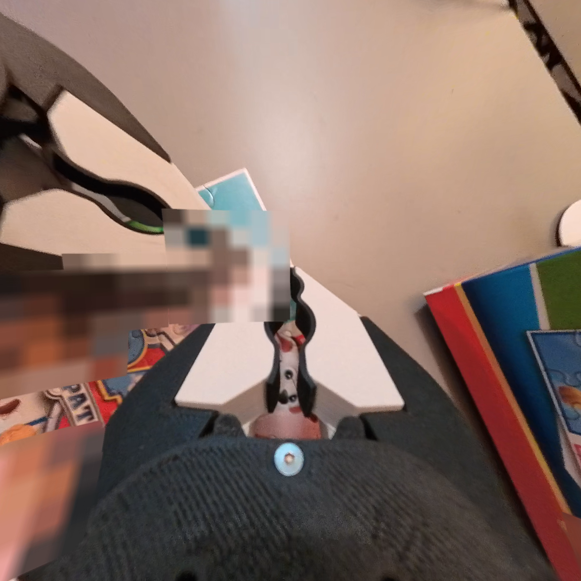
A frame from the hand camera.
> Which has more distance from the camera: the spot at (273, 145) or the spot at (493, 288)? Tell me briefly.
The more distant is the spot at (273, 145).
> Which one's further back, the spot at (18, 115) or the spot at (423, 247)? Tell me briefly.
The spot at (423, 247) is further away.
> Need depth of the spot at (171, 123) from the camera. Tell me briefly.
The camera is 180 mm from the spot at (171, 123).
